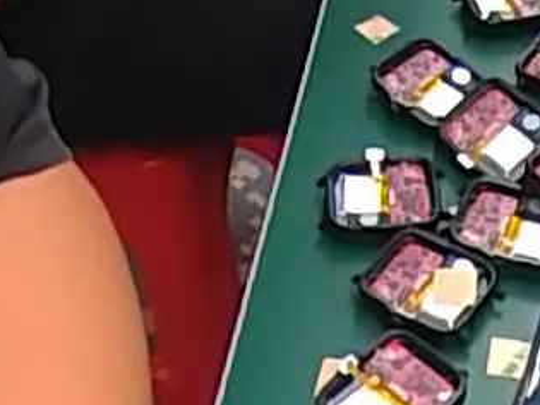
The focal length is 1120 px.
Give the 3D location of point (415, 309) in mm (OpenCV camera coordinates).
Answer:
(51, 38, 395)

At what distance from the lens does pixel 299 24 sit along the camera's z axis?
68.6cm

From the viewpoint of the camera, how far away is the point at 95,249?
355mm

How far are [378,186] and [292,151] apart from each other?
1.57 inches

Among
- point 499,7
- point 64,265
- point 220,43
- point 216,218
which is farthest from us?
point 216,218

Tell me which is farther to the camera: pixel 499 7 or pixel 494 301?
pixel 499 7

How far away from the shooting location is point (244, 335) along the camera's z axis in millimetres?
408

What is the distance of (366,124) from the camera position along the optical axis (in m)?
0.461

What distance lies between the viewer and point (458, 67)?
0.467 meters

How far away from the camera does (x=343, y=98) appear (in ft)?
1.550

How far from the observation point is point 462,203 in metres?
0.431

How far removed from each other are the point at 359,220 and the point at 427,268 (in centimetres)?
3.7

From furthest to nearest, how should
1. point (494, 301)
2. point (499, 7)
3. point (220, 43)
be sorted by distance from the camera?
1. point (220, 43)
2. point (499, 7)
3. point (494, 301)

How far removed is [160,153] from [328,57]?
1.532 ft

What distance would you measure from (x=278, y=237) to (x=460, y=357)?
0.092 meters

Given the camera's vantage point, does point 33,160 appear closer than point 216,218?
Yes

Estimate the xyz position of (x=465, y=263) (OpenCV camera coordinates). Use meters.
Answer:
(0.070, 0.022, 0.401)

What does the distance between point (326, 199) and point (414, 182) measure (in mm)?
35

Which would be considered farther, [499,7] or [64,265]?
[499,7]

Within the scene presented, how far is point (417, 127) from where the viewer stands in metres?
0.456

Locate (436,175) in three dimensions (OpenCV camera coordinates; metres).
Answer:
(0.066, -0.010, 0.440)

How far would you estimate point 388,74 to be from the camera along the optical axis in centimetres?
47.1

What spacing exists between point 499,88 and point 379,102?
5.2 centimetres
